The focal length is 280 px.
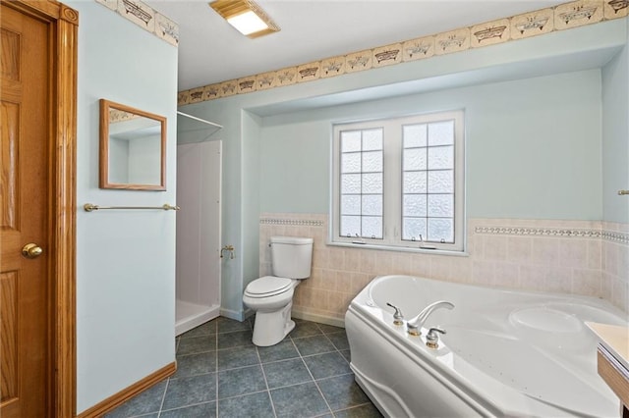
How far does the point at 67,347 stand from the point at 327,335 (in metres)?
1.77

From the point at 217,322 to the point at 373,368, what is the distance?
5.83 feet

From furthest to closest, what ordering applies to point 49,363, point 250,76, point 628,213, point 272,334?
1. point 250,76
2. point 272,334
3. point 628,213
4. point 49,363

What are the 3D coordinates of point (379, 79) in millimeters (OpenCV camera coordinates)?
(514, -1016, 2213)

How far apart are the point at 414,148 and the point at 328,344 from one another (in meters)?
1.83

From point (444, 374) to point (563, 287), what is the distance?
61.9 inches

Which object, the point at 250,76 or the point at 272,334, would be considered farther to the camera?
the point at 250,76

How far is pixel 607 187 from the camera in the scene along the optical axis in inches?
72.4

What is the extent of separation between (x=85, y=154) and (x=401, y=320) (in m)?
1.84

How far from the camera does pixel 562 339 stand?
5.47 feet

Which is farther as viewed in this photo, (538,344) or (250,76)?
(250,76)

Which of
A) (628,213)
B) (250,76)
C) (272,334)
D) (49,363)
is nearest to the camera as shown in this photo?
(49,363)

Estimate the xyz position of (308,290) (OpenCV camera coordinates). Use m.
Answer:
(-0.06, 0.81, 2.79)

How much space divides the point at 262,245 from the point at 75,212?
1.77 meters

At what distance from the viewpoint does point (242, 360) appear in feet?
6.74

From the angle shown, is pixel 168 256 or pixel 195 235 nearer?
pixel 168 256

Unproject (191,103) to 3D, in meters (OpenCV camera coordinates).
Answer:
(-1.35, -1.16, 3.09)

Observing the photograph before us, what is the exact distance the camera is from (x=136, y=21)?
5.50 feet

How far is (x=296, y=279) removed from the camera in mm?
2662

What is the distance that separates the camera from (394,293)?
2186 millimetres

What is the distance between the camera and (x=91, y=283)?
1.47 metres

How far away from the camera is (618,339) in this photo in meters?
0.58

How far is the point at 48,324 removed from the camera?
138 centimetres
